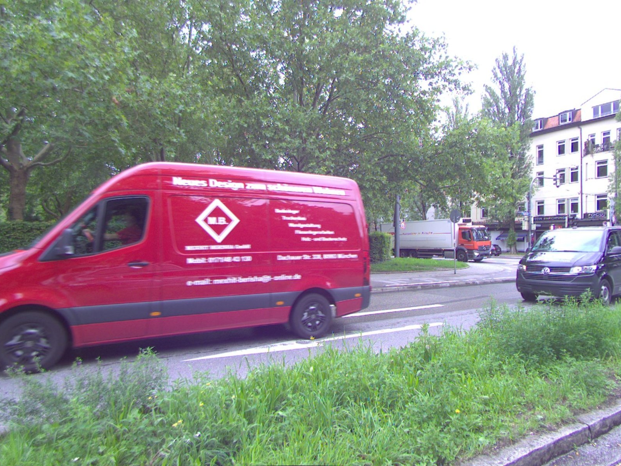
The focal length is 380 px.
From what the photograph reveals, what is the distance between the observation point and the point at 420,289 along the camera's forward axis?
40.0ft

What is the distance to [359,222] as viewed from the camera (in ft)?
21.4

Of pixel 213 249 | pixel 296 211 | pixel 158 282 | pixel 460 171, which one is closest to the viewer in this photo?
pixel 158 282

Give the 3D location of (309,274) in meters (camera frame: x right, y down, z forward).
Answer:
(-0.02, 0.62, 5.92)

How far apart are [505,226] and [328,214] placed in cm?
6641

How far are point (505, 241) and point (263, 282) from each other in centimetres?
5954

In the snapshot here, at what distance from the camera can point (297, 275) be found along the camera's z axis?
5824 millimetres

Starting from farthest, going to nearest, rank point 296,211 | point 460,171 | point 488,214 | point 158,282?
point 488,214, point 460,171, point 296,211, point 158,282

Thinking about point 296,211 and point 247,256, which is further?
point 296,211

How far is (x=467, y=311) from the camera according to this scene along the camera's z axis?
827cm

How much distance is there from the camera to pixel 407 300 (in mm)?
9873

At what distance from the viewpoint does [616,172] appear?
50616mm

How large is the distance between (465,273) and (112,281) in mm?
14957

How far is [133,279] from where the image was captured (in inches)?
186

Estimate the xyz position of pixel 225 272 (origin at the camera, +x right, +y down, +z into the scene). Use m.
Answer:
(-1.18, 0.52, 5.28)

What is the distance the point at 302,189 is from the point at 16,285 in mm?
3916

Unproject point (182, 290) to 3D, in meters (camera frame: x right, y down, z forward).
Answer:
(-1.70, 0.73, 5.01)

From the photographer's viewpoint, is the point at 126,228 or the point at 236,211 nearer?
the point at 126,228

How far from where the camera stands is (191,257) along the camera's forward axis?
507cm

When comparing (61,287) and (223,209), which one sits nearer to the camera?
(61,287)

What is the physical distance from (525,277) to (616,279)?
204cm

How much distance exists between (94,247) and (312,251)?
2.99 m

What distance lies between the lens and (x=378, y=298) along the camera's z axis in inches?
260
